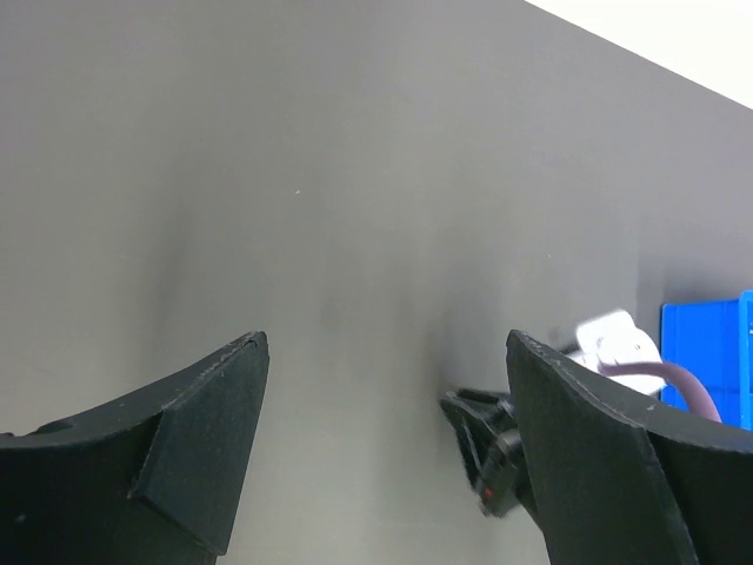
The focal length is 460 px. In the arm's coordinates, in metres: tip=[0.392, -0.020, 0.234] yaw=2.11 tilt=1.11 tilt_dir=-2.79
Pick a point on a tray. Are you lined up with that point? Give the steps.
Tray: at (708, 353)
Going straight down, the gripper lands at: (285, 362)
Offset right in the picture ~ 0.392 m
Offset up in the picture ~ 0.012 m
Picture right, in the arm's axes = (cos(yaw), sin(yaw)) = (cos(2.11), sin(2.11)) = (-0.513, 0.858)
Picture up, in the arm's axes = (-sin(yaw), cos(yaw)) = (-0.858, -0.513)
Move = offset right * picture right + offset up * picture up = 0.392 * (-0.513, 0.858) + 0.012 * (-0.858, -0.513) = (-0.211, 0.330) m
Target = tip + move = (0.392, -0.020) + (-0.211, 0.330) = (0.181, 0.310) m
Length of the move = sqrt((-0.211)**2 + 0.330**2) = 0.392 m
Lined up (within 0.02 m)? 0.392 >= 0.02, so no
